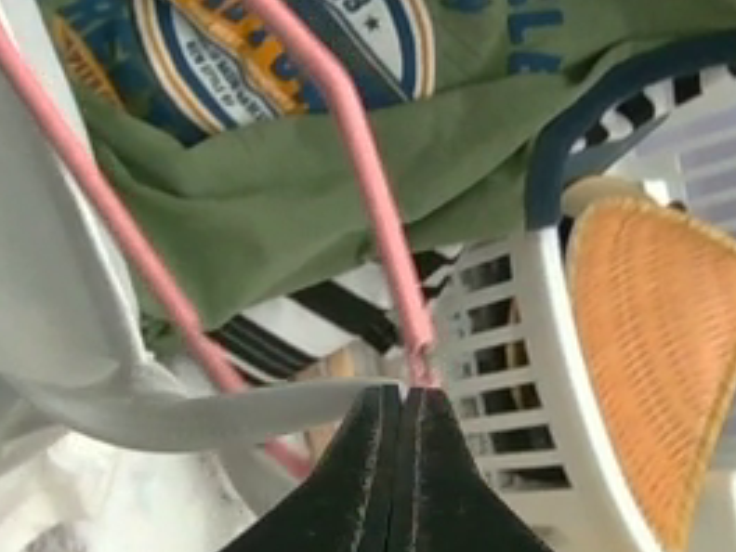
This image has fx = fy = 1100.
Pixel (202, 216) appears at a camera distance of 49.2 cm.
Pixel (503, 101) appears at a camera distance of 50.5 cm.
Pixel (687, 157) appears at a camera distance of 80.5 cm.
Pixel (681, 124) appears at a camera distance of 80.6 cm.
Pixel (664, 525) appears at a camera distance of 65.7 cm.
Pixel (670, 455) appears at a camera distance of 69.7 cm.
